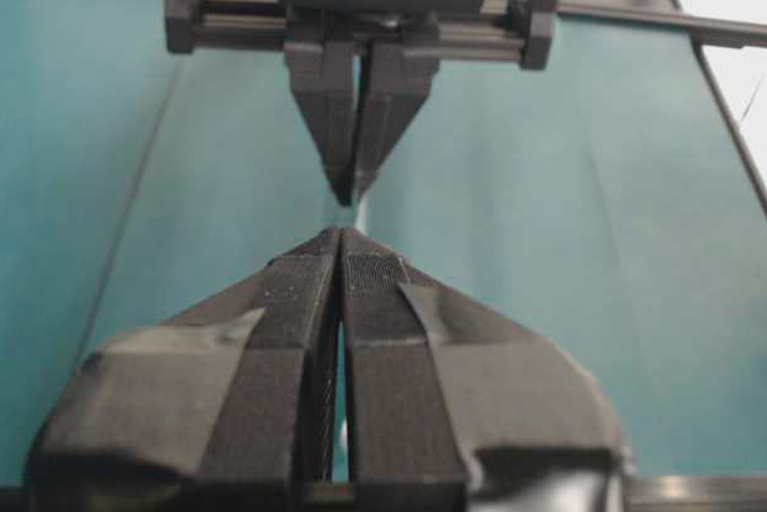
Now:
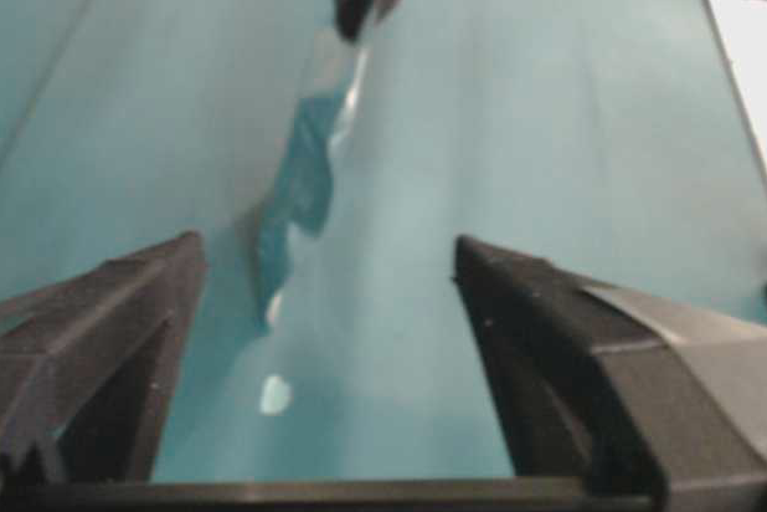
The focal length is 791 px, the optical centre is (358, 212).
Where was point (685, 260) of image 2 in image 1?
[703, 321]
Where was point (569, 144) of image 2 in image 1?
[578, 229]
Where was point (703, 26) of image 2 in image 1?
[699, 85]
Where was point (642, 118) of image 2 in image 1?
[647, 189]
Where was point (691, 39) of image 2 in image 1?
[689, 100]
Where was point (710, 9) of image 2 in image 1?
[706, 66]
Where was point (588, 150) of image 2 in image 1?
[598, 231]
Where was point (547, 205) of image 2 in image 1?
[564, 291]
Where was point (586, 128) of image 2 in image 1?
[593, 210]
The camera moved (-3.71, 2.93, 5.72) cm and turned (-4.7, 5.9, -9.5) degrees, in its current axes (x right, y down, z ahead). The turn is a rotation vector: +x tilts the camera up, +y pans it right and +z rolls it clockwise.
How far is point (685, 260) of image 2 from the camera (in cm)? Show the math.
Match in image 1: (703, 321)
Lens distortion: small
With the camera's turn undone = (703, 321) rotated by (4.7, -5.9, 9.5) degrees = (591, 299)
Shift in x = 591 - 685 = -94 px
Pixels from centre = 591 - 358 = 233 px
Depth = (focal length * move right - pixels from centre * move ahead) / shift = (791 * (-3.71) - 233 * 5.72) / (-94) = (-2934.61 - 1332.76) / (-94) = -4267.37 / (-94) = 45.4 cm
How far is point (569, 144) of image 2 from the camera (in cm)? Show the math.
Match in image 1: (578, 229)
Lens distortion: small
With the camera's turn undone = (578, 229) rotated by (4.7, -5.9, 9.5) degrees = (492, 193)
Shift in x = 492 - 569 = -77 px
Pixels from centre = 492 - 358 = 134 px
Depth = (focal length * move right - pixels from centre * move ahead) / shift = (791 * (-3.71) - 134 * 5.72) / (-77) = (-2934.61 - 766.48) / (-77) = -3701.09 / (-77) = 48.1 cm
